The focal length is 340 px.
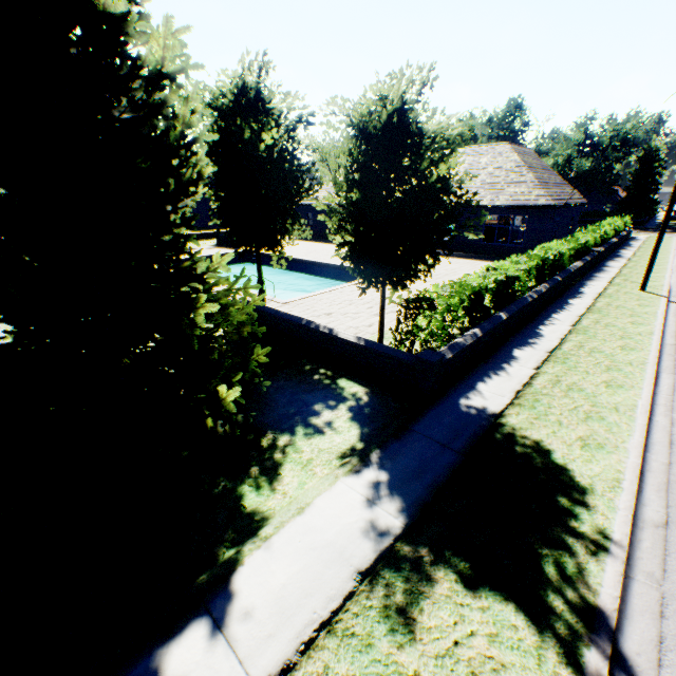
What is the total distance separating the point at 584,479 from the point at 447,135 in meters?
7.35

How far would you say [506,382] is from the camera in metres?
7.74

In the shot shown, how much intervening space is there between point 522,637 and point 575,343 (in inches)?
339

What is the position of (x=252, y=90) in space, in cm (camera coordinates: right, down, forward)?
(-262, -763, 1041)

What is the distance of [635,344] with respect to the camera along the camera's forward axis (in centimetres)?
959

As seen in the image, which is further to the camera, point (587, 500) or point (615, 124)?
point (615, 124)

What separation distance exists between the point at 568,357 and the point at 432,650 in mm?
8075

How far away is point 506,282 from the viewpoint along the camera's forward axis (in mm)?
10977

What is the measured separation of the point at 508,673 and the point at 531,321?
1046cm

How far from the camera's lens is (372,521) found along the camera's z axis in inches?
176

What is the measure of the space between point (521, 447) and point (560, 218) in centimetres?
2450

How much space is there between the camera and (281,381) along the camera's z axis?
809cm

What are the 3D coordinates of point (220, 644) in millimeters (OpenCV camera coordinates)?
(-1134, 2954, 3254)

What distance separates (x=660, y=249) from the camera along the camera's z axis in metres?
25.8

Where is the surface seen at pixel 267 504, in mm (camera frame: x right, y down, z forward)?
(-1009, 2390, 4855)

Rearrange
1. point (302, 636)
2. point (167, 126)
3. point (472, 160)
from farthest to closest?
1. point (472, 160)
2. point (167, 126)
3. point (302, 636)

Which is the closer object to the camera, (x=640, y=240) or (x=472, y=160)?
(x=472, y=160)

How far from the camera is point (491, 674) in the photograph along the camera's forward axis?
9.93ft

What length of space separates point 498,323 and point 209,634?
8993 mm

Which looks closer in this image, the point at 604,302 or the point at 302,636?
the point at 302,636

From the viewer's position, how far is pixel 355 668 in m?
3.08

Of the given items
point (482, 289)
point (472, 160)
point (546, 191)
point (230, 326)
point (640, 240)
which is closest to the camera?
point (230, 326)

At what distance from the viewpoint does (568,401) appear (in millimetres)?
6992
